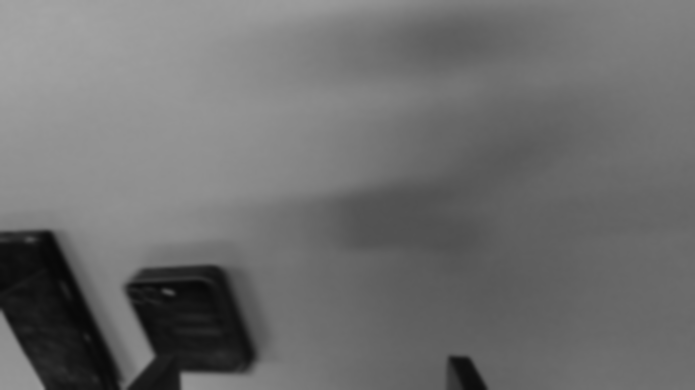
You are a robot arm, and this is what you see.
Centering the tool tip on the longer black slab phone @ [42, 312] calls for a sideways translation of 219 millimeters to the left.
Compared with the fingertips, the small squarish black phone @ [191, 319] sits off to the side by 92 millimeters to the left.
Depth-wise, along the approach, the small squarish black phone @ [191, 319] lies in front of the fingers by 138 millimeters.
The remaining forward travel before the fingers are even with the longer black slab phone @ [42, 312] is 174 millimeters.
